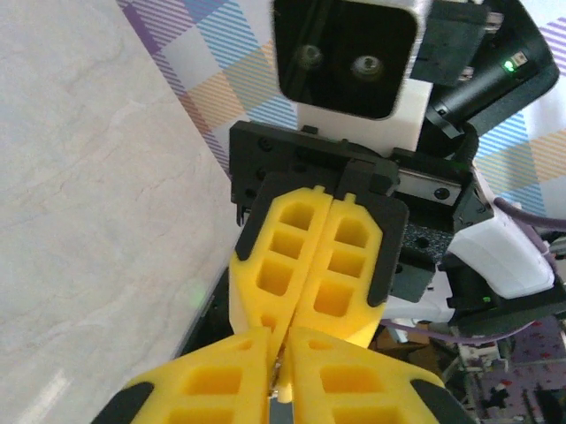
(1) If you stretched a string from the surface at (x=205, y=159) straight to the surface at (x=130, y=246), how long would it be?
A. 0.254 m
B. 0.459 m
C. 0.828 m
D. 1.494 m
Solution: A. 0.254 m
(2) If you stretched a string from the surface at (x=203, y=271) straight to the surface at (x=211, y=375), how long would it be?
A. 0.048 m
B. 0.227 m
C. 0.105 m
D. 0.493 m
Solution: D. 0.493 m
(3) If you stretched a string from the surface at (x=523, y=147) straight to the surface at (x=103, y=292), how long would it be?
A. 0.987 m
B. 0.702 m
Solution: B. 0.702 m
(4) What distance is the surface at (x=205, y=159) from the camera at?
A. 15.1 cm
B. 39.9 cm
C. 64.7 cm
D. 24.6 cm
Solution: C. 64.7 cm
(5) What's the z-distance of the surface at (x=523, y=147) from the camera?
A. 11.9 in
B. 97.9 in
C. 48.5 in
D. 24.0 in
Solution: D. 24.0 in
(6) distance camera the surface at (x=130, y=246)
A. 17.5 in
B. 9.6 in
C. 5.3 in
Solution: A. 17.5 in
